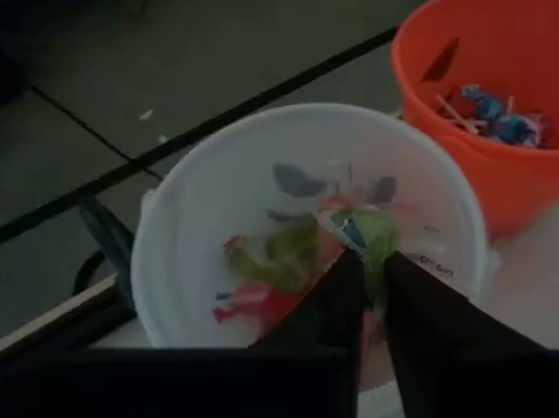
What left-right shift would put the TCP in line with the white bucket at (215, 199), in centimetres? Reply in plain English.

The arm's lateral step to align the jaws with the white bucket at (215, 199) is 7.4cm left.

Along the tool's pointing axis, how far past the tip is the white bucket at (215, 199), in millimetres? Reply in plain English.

The forward offset of the white bucket at (215, 199) from the gripper's fingertips along the gripper's axis is 96mm.

